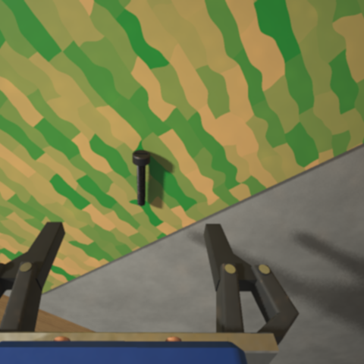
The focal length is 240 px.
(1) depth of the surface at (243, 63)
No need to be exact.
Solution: 13cm
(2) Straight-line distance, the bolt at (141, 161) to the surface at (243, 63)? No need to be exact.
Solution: 8cm
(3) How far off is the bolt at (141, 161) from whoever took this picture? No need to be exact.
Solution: 14cm
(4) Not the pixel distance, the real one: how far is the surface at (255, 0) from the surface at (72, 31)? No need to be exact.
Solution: 9cm
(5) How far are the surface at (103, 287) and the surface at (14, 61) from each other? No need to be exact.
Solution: 22cm
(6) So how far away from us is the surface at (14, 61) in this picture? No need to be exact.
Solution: 12cm
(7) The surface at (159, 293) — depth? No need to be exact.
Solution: 26cm
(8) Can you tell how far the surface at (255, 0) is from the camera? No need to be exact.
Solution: 11cm
